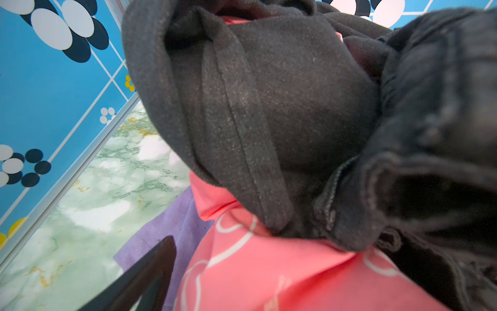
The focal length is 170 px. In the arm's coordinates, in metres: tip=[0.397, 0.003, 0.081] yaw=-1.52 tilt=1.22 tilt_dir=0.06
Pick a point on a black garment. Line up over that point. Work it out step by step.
Black garment: pixel (282, 94)
Going straight down, the gripper lands at: (258, 272)
Offset right in the picture ≈ 0.013 m
Offset up in the picture ≈ 0.033 m
Picture right, in the arm's axes = (cos(yaw), sin(yaw)) = (cos(-1.52), sin(-1.52)) = (0.051, -0.999)
Picture up, in the arm's axes = (-sin(yaw), cos(yaw)) = (0.999, 0.051)
Move = offset right * picture right + offset up * picture up = 0.013 * (0.051, -0.999) + 0.033 * (0.999, 0.051) = (0.034, -0.011) m
Target = tip + move = (0.397, 0.003) + (0.034, -0.011) = (0.431, -0.008) m
Distance to move = sqrt(0.034^2 + (-0.011)^2) = 0.036 m
Already lined up (within 0.02 m)? 0.036 >= 0.02, so no
